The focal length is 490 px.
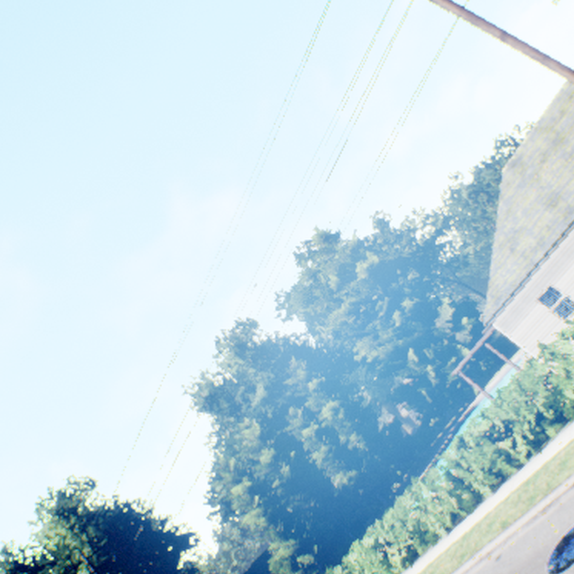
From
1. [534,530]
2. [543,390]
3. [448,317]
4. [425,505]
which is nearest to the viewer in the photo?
[534,530]

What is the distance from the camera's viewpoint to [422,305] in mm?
50020

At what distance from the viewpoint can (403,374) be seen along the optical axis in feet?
158

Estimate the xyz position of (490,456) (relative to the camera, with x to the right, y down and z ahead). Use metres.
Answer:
(5.91, 4.90, 13.58)

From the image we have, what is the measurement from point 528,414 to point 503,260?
1123 centimetres

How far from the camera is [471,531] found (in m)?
12.8

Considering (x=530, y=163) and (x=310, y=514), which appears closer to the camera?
(x=530, y=163)

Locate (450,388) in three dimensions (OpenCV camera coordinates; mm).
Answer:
(16640, 10325, 48034)

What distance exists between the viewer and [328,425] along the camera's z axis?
1786 inches

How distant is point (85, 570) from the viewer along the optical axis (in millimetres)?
40227

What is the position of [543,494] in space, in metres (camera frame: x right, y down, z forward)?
(5.55, 4.48, 10.00)

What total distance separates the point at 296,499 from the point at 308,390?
1273 cm

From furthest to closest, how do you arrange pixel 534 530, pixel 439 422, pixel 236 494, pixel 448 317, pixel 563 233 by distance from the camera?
1. pixel 439 422
2. pixel 448 317
3. pixel 236 494
4. pixel 563 233
5. pixel 534 530

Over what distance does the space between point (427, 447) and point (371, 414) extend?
10.4 meters

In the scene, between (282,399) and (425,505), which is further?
(282,399)

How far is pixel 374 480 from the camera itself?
138ft

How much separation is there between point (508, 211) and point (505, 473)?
13931mm

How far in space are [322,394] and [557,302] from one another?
1285 inches

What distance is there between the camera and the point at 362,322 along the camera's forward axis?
54.0 meters

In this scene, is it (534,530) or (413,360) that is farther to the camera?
(413,360)

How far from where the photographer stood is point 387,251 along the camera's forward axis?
7669 cm

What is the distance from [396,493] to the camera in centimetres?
4429

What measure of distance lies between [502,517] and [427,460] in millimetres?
32439
